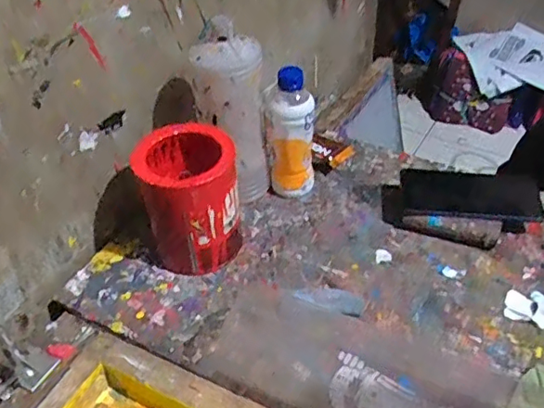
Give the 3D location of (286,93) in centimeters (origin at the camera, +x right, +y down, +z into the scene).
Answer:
(1.7, -12.9, 65.2)

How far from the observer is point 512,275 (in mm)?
635

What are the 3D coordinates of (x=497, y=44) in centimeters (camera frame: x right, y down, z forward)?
(76.5, -54.1, 190.1)

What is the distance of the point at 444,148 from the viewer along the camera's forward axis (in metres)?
2.04

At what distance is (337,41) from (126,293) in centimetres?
70.4

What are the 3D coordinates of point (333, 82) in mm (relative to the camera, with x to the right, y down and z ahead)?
(123, -241, 1114)

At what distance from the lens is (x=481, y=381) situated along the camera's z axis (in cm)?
53.5

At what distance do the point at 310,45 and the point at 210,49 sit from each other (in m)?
0.44

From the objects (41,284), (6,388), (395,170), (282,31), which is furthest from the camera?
(282,31)

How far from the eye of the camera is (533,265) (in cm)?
64.8

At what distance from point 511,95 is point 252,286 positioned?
1.62 metres

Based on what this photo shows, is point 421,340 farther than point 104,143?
No

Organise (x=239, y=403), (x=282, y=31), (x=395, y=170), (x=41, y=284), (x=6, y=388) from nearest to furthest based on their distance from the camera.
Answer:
1. (x=239, y=403)
2. (x=6, y=388)
3. (x=41, y=284)
4. (x=395, y=170)
5. (x=282, y=31)

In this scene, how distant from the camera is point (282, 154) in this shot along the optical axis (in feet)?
2.31

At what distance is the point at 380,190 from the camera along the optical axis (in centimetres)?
75.7

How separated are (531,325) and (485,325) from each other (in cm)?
4.8

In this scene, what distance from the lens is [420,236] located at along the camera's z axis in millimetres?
687

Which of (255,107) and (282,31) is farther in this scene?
(282,31)

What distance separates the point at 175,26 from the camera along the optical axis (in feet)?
2.23

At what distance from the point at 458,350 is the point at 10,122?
0.49 m

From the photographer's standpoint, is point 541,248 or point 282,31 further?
point 282,31

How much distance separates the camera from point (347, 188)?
2.485ft

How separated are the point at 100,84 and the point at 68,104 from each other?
0.149 feet
